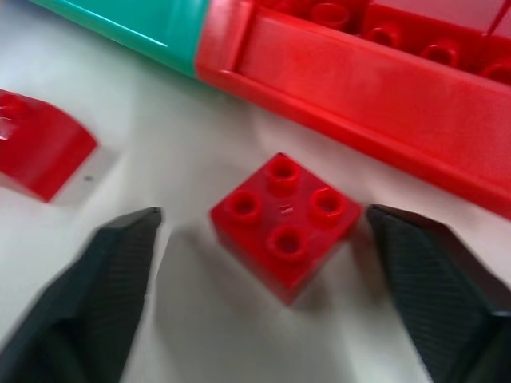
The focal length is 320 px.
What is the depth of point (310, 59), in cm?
8.1
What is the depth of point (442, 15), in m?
0.083
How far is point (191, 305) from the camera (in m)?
0.095
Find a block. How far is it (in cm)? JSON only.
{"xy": [284, 224], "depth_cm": 8.8}
